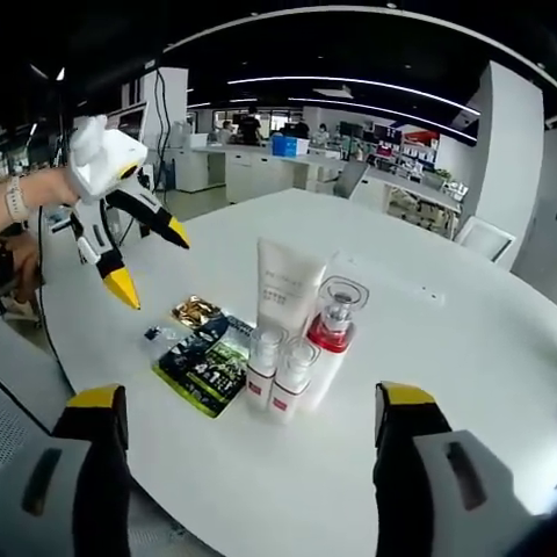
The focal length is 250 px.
Prompt: Grasp planning: width of the white tube at (291, 275) in centimeters? Answer in JSON.
Response: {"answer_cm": 4.9}

Prompt: Need depth of the white tube at (291, 275) from the camera. I need it in centimeters. Answer in JSON.
Response: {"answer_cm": 19.3}

